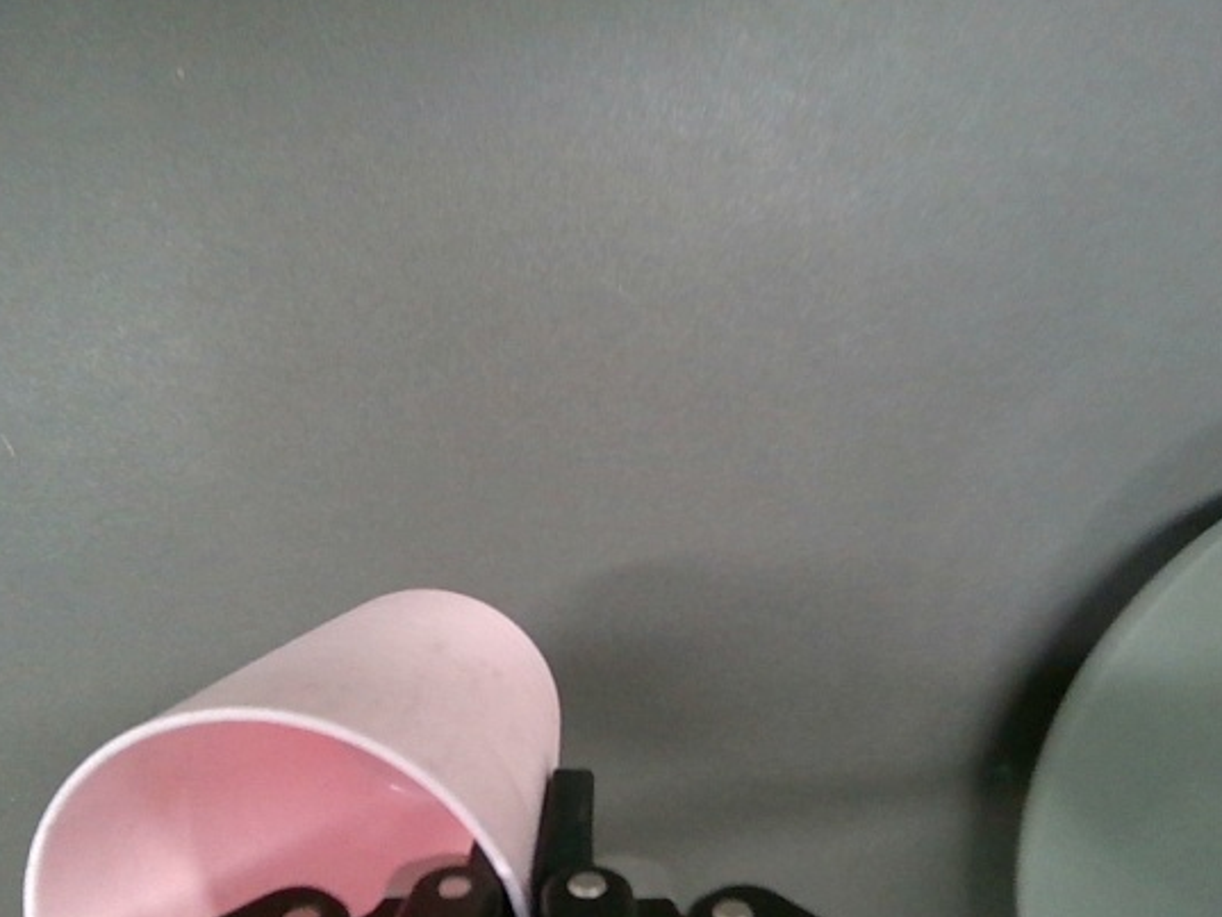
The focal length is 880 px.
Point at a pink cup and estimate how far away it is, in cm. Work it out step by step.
Location: (385, 742)
Opposite edges: (75, 769), (532, 835)
Size in the image = sqrt((532 - 75)**2 + (835 - 769)**2) = 462 px
Actual size ~ 6.7 cm
Depth = focal length * actual size / size in the image = 880 * 6.7 / 462 = 12.8 cm
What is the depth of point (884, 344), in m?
0.24
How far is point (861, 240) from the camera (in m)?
0.24
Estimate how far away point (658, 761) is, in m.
0.26
